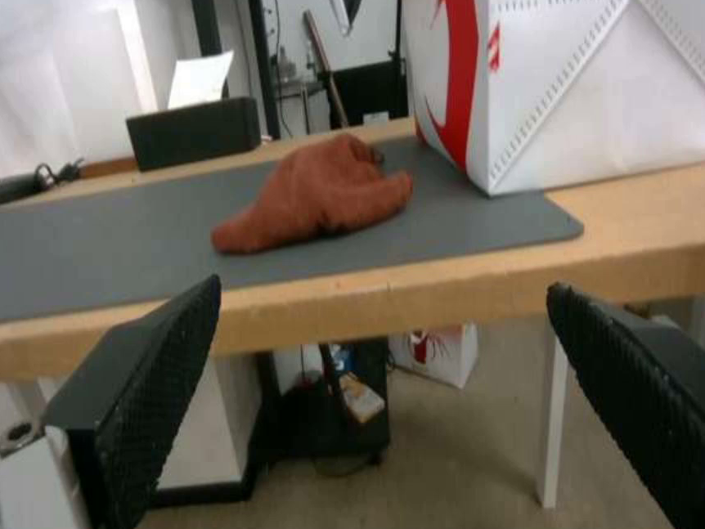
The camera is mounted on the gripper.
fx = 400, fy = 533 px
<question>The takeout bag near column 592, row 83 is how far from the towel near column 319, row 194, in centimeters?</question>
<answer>It's about 20.5 cm.</answer>
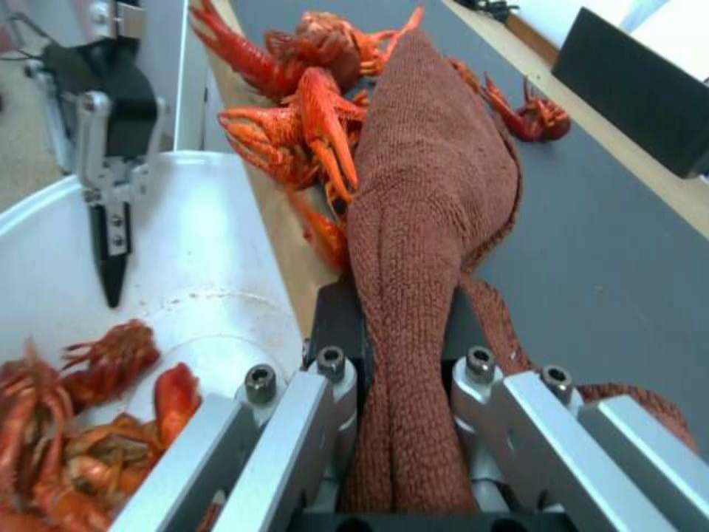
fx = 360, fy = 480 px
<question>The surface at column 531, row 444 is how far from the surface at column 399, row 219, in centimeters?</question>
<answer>It's about 6.0 cm.</answer>
